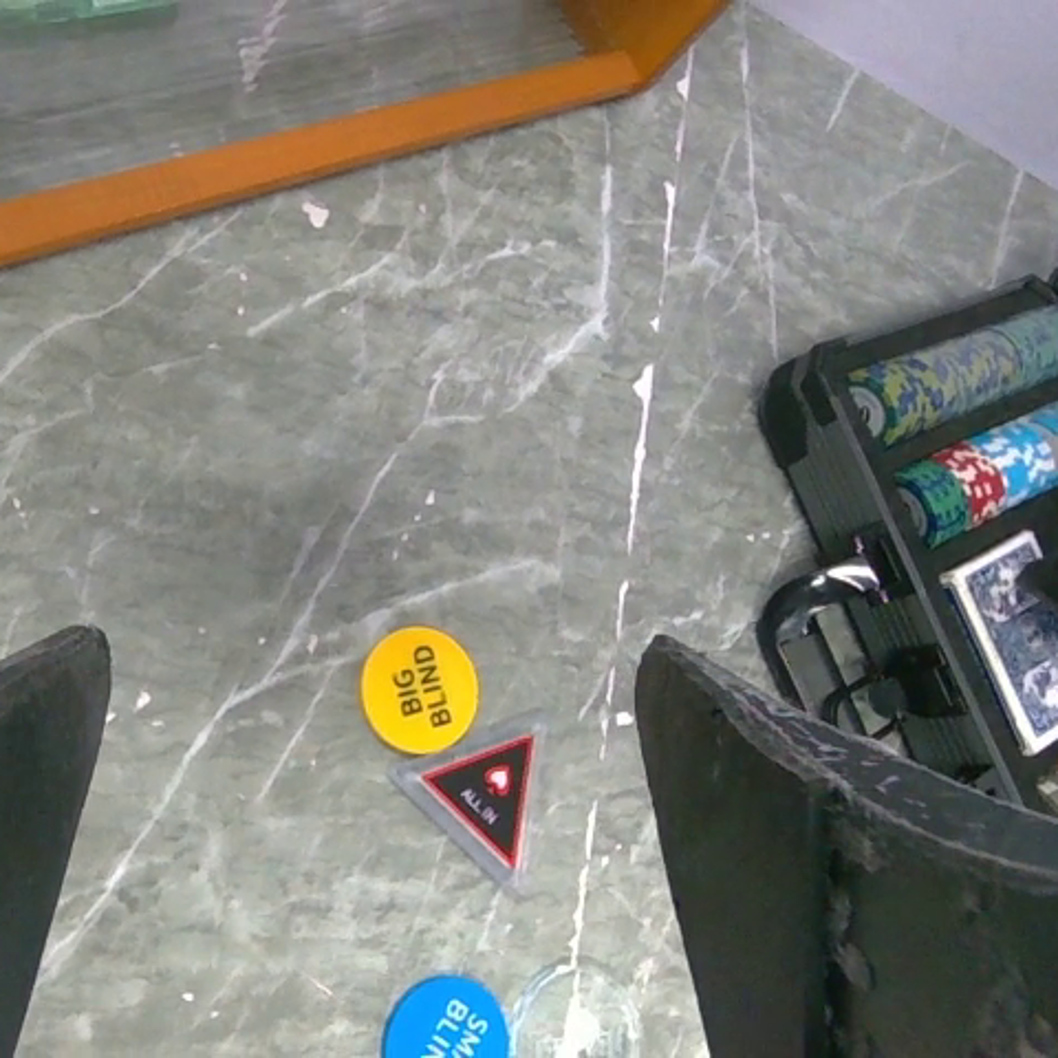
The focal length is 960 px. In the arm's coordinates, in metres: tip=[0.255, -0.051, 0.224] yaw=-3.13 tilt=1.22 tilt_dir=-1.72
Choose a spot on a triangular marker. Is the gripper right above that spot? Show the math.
Triangular marker: pixel (468, 783)
Going straight down, the gripper lands at: (142, 745)
Error right in the image ≈ 0.125 m
Error up in the image ≈ -0.009 m
Image right, in the arm's axes = (cos(yaw), sin(yaw)) = (cos(-3.13), sin(-3.13)) = (-1.000, -0.012)
Image up, in the arm's axes = (-sin(yaw), cos(yaw)) = (0.012, -1.000)
Move = error right × image right + error up × image up = 0.125 × (-1.000, -0.012) + (-0.009) × (0.012, -1.000) = (-0.125, 0.007) m
Goal = tip + move = (0.255, -0.051) + (-0.125, 0.007) = (0.130, -0.044) m
Distance to move = √((-0.125)² + 0.007²) = 0.125 m
Lined up (within 0.02 m)? 0.125 ≥ 0.02, so no
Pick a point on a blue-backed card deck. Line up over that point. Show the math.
Blue-backed card deck: pixel (1041, 662)
Going straight down, the gripper lands at: (142, 745)
Error right in the image ≈ 0.401 m
Error up in the image ≈ 0.049 m
Image right, in the arm's axes = (cos(yaw), sin(yaw)) = (cos(-3.13), sin(-3.13)) = (-1.000, -0.012)
Image up, in the arm's axes = (-sin(yaw), cos(yaw)) = (0.012, -1.000)
Move = error right × image right + error up × image up = 0.401 × (-1.000, -0.012) + 0.049 × (0.012, -1.000) = (-0.400, -0.054) m
Goal = tip + move = (0.255, -0.051) + (-0.400, -0.054) = (-0.145, -0.105) m
Distance to move = √((-0.400)² + (-0.054)²) = 0.404 m
Already lined up (within 0.02 m)? 0.404 ≥ 0.02, so no
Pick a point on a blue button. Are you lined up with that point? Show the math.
Blue button: pixel (450, 997)
Going straight down, the gripper lands at: (142, 745)
Error right in the image ≈ 0.120 m
Error up in the image ≈ -0.087 m
Image right, in the arm's axes = (cos(yaw), sin(yaw)) = (cos(-3.13), sin(-3.13)) = (-1.000, -0.012)
Image up, in the arm's axes = (-sin(yaw), cos(yaw)) = (0.012, -1.000)
Move = error right × image right + error up × image up = 0.120 × (-1.000, -0.012) + (-0.087) × (0.012, -1.000) = (-0.121, 0.086) m
Goal = tip + move = (0.255, -0.051) + (-0.121, 0.086) = (0.134, 0.035) m
Distance to move = √((-0.121)² + 0.086²) = 0.148 m
Lined up (within 0.02 m)? 0.148 ≥ 0.02, so no
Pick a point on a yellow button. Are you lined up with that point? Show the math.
Yellow button: pixel (417, 671)
Going straight down, the gripper lands at: (142, 745)
Error right in the image ≈ 0.103 m
Error up in the image ≈ 0.034 m
Image right, in the arm's axes = (cos(yaw), sin(yaw)) = (cos(-3.13), sin(-3.13)) = (-1.000, -0.012)
Image up, in the arm's axes = (-sin(yaw), cos(yaw)) = (0.012, -1.000)
Move = error right × image right + error up × image up = 0.103 × (-1.000, -0.012) + 0.034 × (0.012, -1.000) = (-0.103, -0.035) m
Goal = tip + move = (0.255, -0.051) + (-0.103, -0.035) = (0.152, -0.086) m
Distance to move = √((-0.103)² + (-0.035)²) = 0.109 m
Lined up (within 0.02 m)? 0.109 ≥ 0.02, so no
